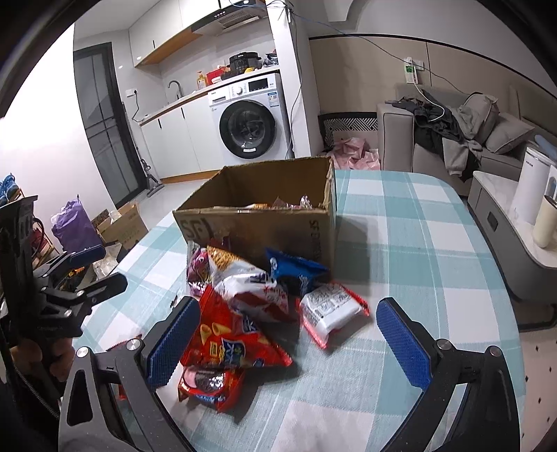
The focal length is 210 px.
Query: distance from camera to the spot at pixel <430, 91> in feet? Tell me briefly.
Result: Approximately 4.2 feet.
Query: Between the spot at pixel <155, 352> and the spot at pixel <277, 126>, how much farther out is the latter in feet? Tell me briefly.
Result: Looks like 5.3 feet.
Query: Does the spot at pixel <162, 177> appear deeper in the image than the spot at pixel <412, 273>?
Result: Yes
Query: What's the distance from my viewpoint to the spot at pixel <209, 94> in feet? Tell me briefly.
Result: Estimated at 5.3 feet.
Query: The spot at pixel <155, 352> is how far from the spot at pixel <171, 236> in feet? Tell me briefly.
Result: Approximately 1.6 feet.
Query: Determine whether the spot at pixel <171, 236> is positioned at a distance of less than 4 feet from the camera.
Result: Yes
